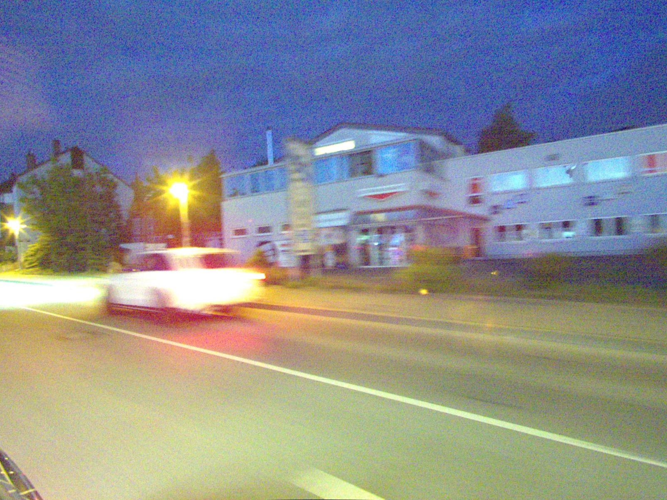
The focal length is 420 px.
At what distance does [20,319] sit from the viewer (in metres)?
10.1

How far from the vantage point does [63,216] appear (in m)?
26.5

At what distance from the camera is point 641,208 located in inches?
890

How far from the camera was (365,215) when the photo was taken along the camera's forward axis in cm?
2455

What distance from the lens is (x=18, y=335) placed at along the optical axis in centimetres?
791

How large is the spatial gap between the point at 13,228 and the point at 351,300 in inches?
1761

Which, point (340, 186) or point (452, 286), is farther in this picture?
point (340, 186)

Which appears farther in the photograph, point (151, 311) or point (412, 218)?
point (412, 218)

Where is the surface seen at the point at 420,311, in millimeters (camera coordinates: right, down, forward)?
(1815, 1248, 8689)

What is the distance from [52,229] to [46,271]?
3.78 metres

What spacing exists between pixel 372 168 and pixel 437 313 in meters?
17.5

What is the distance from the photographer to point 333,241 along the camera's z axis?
25.6m

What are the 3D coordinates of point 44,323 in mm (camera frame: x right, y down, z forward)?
(-6655, 1646, 9419)

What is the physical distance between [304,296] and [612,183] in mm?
20334

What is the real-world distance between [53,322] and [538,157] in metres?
25.3

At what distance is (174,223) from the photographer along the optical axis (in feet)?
139

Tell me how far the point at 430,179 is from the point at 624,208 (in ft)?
34.1

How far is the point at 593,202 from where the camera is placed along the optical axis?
77.2 ft

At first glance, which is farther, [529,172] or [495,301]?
[529,172]

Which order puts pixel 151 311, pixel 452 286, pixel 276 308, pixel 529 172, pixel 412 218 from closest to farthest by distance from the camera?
pixel 276 308, pixel 151 311, pixel 452 286, pixel 412 218, pixel 529 172

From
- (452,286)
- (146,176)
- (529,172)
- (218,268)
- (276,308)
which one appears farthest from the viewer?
(146,176)

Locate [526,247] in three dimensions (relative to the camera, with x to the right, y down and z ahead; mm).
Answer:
(11684, -132, 25456)

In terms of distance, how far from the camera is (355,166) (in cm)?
3123
